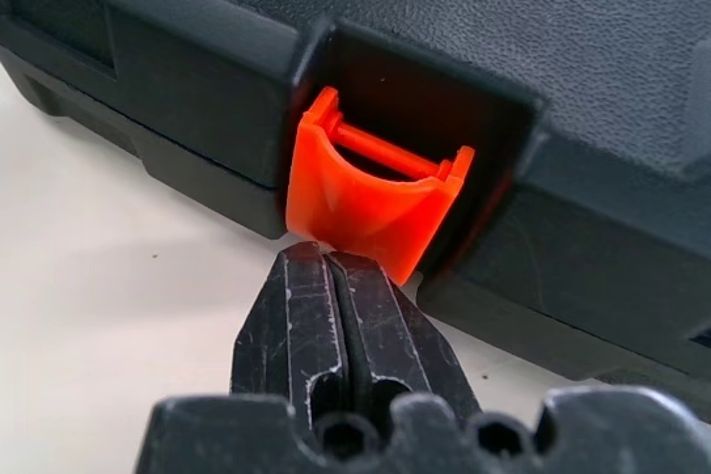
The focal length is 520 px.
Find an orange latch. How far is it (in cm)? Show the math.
Pixel: (377, 198)
Endpoints: (295, 146), (442, 220)
Apparent size = √((442 - 295)² + (220 - 146)²) = 165 px
True size ≈ 2.7 cm
Depth = focal length · true size / apparent size = 520 · 2.7 / 165 = 8.5 cm
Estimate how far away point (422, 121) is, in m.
0.084
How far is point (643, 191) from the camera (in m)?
0.069
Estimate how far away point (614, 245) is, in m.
0.073
